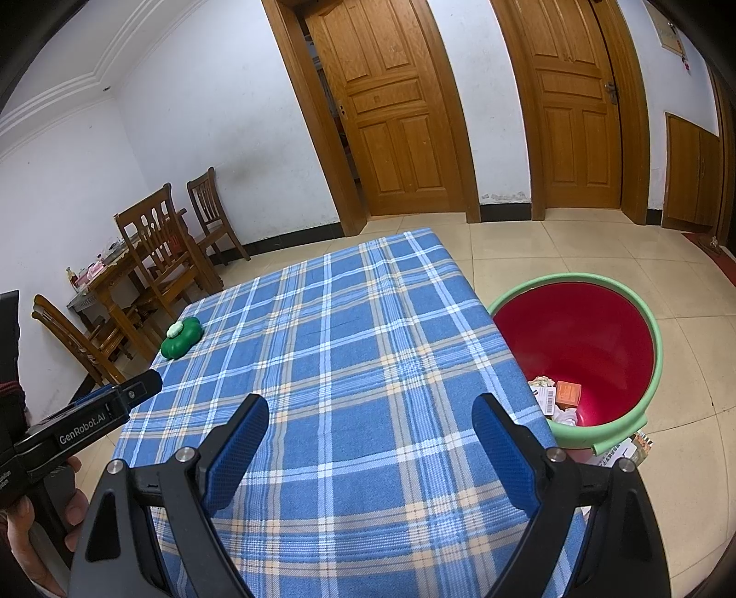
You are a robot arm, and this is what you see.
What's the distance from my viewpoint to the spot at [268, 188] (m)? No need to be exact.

1.92 metres

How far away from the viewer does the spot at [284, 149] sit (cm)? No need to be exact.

167 centimetres

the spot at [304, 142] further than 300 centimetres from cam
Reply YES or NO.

NO

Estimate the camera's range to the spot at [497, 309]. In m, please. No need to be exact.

0.35 metres

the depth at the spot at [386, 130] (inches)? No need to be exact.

66 inches

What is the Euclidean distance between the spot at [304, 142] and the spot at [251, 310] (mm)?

1679 millimetres

